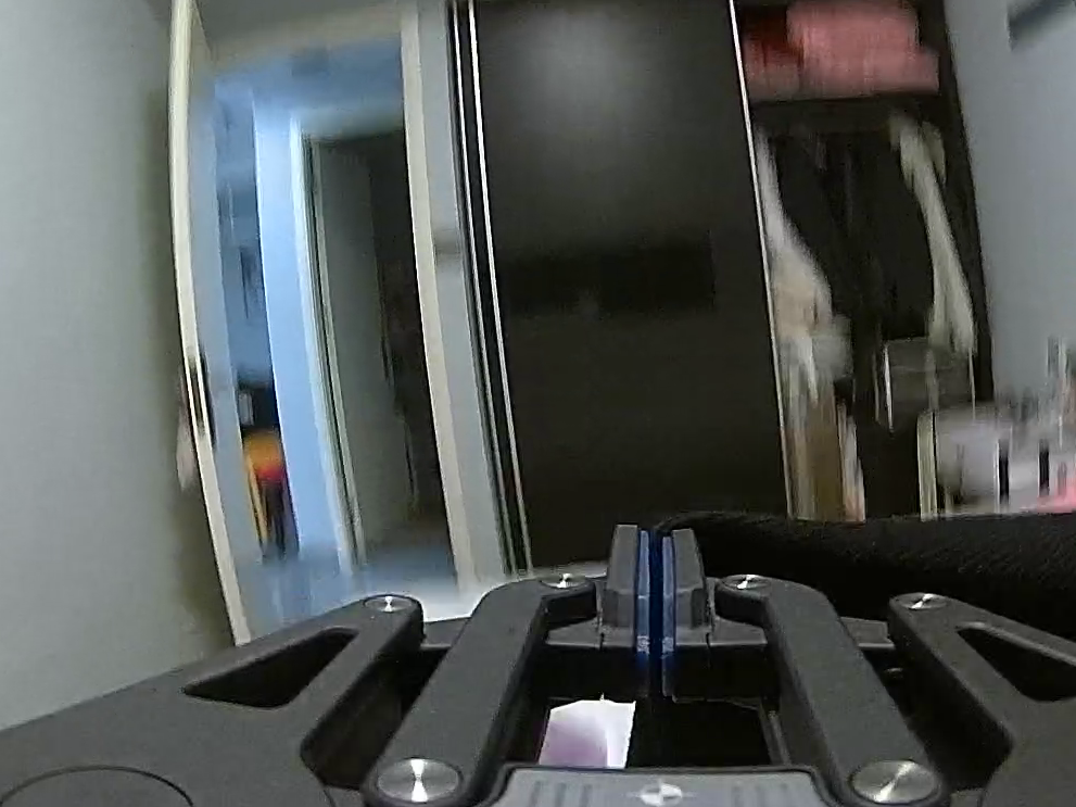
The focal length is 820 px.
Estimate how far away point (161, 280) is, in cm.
225.6
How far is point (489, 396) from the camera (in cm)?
278.3
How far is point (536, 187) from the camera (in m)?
2.789
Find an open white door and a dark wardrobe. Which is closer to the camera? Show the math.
Open white door: at (194, 279), depth ≈ 198.7 cm
Dark wardrobe: at (612, 236), depth ≈ 280.5 cm
Depths: 198.7 < 280.5
Closer: open white door
